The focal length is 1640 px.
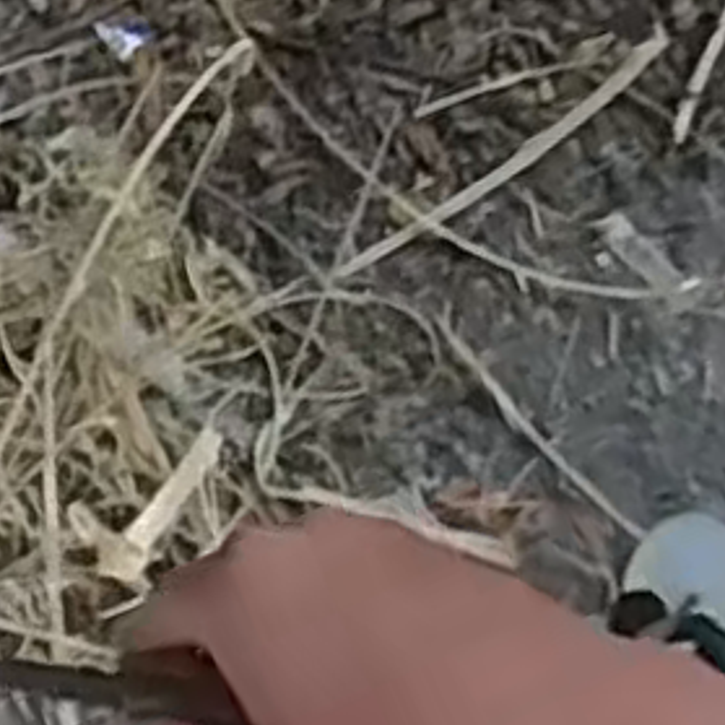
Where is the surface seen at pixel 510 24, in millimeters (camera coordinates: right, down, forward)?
(89, -203, 981)

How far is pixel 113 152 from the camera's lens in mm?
893

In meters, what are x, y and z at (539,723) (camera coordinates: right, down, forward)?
(0.037, 0.076, 0.355)

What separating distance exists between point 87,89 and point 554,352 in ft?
0.98

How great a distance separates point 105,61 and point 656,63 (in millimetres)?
331

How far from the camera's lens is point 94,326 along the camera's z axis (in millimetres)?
804

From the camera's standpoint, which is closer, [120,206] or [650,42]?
[120,206]

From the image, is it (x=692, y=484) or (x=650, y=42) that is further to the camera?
(x=650, y=42)

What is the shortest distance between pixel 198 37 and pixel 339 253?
14.8 cm

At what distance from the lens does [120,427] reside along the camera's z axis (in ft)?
2.75

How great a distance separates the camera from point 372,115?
3.094 ft

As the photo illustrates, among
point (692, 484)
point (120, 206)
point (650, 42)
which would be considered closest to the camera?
point (120, 206)

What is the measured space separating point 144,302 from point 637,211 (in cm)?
30.3

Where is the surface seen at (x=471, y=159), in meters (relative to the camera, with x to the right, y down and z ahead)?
(0.064, -0.119, 0.966)

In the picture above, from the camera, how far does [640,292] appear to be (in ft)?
3.10

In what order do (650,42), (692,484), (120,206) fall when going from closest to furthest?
1. (120,206)
2. (692,484)
3. (650,42)

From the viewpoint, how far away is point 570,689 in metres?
0.36

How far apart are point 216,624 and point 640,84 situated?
683 millimetres

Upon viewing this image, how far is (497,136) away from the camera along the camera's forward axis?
3.187 feet

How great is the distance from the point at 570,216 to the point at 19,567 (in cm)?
38.1

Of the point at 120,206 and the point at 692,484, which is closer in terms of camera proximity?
the point at 120,206

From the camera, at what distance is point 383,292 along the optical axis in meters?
0.91

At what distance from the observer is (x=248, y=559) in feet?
1.23
